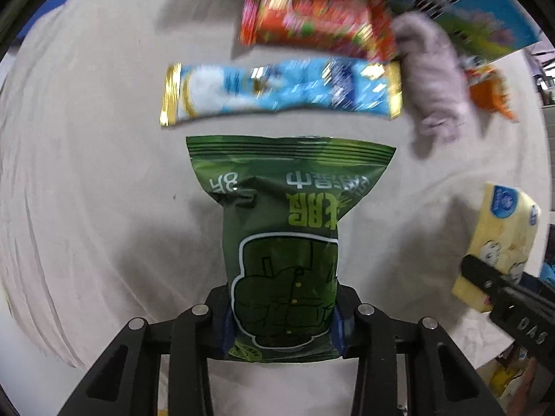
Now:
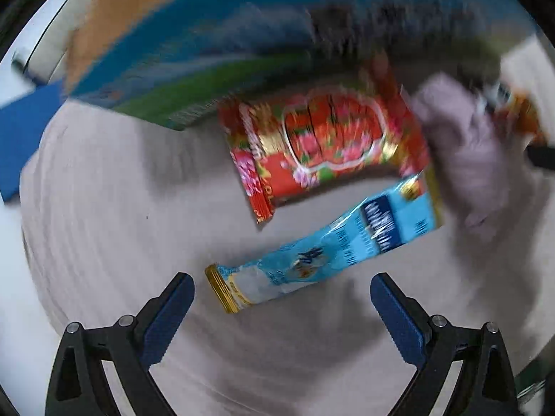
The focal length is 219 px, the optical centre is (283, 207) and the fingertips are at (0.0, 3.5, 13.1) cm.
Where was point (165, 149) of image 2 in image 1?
out of view
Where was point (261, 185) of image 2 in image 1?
[255, 19]
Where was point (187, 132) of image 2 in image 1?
out of view
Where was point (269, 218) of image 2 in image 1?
[247, 47]
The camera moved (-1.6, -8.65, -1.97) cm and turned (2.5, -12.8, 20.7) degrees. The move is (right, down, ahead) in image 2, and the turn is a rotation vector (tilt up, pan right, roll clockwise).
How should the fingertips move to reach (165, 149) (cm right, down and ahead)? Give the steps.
In image 1: out of view, so can't triangulate
Depth ≈ 14.8 cm
Right of the camera ≈ -9.2 cm
Down from the camera ≈ -4.5 cm
From the fingertips = (right, down, depth) - fingertips = (-9.2, -4.5, 14.8) - (0.0, 3.5, 13.1) = (-9.2, -8.0, 1.7) cm
Between the fingers? no
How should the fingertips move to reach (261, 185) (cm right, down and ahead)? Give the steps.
In image 1: (255, 19)
Lens distortion: too large to triangulate
Depth ≈ 13.7 cm
Right of the camera = (x - centre x) * depth / focal length = (261 - 283) * 13.7 / 219 = -1.4 cm
Down from the camera = (y - centre y) * depth / focal length = (185 - 207) * 13.7 / 219 = -1.4 cm
From the fingertips = (right, down, depth) - fingertips = (-1.4, -1.4, 13.7) - (0.0, 3.5, 13.1) = (-1.4, -4.9, 0.6) cm
Between the fingers? no
